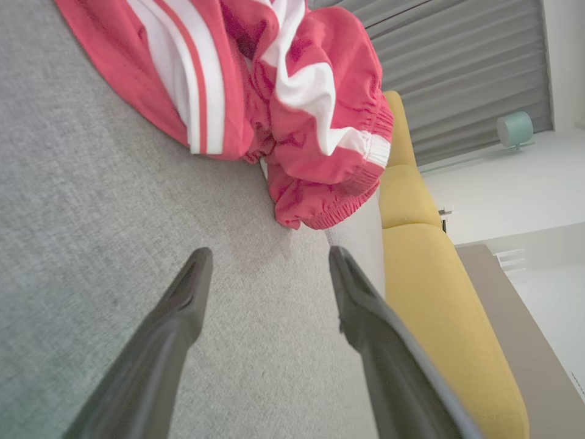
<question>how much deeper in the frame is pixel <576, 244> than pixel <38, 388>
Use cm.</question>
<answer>166.9</answer>
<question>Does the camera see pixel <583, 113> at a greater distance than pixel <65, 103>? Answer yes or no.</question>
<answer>yes</answer>
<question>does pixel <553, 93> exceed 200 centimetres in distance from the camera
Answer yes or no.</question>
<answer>yes</answer>
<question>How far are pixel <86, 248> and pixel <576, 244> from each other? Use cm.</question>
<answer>236.6</answer>
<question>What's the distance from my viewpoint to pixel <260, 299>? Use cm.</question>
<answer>19.5</answer>
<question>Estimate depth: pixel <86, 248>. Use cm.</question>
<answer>10.5</answer>
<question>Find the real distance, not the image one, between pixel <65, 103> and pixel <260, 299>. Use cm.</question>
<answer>14.7</answer>
